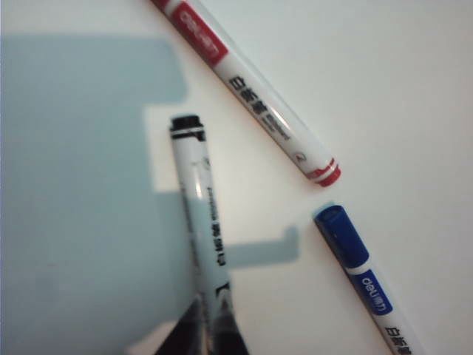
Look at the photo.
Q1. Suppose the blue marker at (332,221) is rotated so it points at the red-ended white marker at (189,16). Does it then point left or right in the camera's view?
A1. left

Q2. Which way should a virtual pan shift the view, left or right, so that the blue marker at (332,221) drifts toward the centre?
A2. right

